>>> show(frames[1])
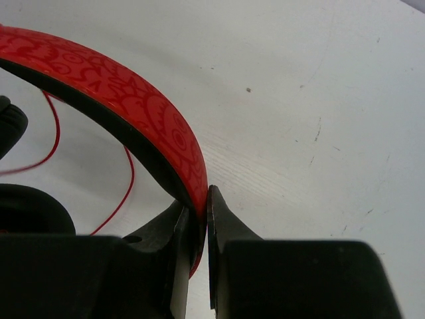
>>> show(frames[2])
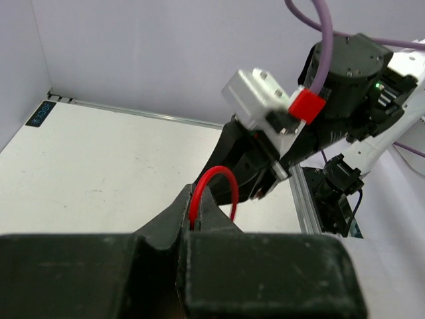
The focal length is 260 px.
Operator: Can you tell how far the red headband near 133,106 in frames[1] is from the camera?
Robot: 9.2 centimetres
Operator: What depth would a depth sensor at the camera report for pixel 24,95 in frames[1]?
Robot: 33.1 centimetres
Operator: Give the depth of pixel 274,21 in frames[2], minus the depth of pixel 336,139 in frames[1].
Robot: 28.5 centimetres
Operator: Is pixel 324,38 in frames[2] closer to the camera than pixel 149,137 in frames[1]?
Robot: no
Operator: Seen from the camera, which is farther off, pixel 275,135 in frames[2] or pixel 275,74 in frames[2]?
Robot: pixel 275,74 in frames[2]
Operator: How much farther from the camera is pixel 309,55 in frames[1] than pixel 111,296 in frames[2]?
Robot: 32.5 centimetres
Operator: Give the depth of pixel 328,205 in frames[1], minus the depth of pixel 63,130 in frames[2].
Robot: -31.0 centimetres
